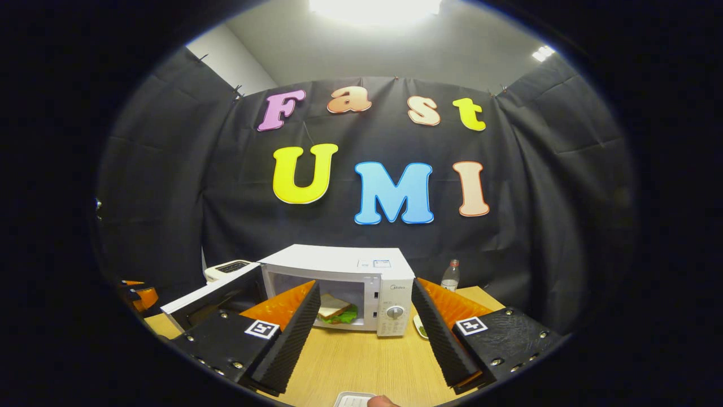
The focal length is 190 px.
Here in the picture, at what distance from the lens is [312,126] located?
0.816 meters

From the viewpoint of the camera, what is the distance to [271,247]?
2.517 feet

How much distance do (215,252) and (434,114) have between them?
154.0 cm

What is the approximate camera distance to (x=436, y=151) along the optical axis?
2.550ft

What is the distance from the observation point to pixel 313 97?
2.770 feet

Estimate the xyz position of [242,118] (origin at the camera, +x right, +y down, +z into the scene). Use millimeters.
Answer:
(-789, -650, 842)

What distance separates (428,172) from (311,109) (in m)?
0.731

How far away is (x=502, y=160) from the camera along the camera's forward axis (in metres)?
0.747

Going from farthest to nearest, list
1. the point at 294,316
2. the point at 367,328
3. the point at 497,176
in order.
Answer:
the point at 497,176, the point at 367,328, the point at 294,316

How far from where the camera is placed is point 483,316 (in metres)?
0.065

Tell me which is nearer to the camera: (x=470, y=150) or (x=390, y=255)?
(x=390, y=255)

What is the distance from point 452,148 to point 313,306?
3.003ft

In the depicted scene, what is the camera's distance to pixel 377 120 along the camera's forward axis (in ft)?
2.647

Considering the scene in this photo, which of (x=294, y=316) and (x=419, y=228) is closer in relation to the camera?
(x=294, y=316)

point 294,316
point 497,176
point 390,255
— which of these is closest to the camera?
point 294,316

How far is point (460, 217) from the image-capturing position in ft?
2.423

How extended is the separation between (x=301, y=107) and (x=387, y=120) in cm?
49.6

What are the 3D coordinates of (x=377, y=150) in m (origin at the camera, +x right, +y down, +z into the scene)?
(0.064, -0.298, 0.789)

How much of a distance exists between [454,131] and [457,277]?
2.588 feet

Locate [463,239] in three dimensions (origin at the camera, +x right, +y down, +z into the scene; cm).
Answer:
(45.8, 17.1, 72.5)

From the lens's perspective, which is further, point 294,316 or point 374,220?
point 374,220

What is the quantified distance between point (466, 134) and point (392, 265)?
84.7 centimetres

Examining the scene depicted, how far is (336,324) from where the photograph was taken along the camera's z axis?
39.7 centimetres
